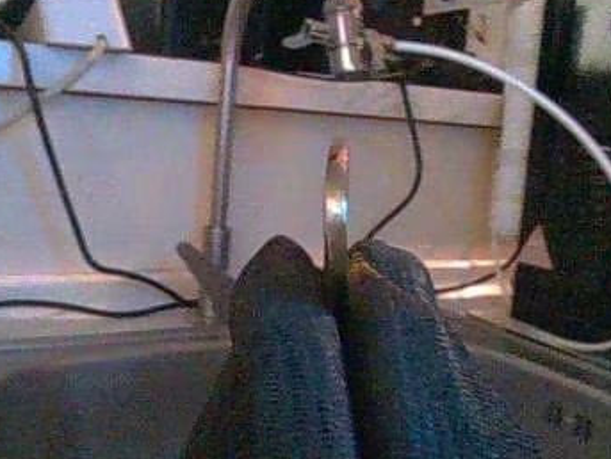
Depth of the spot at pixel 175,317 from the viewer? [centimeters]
65.3 cm
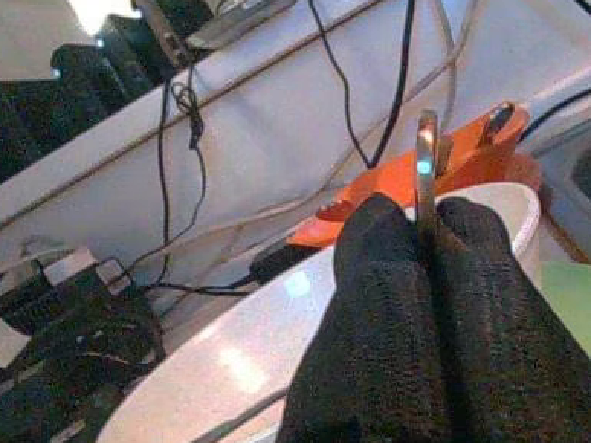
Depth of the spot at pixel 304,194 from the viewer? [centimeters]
65.6 cm
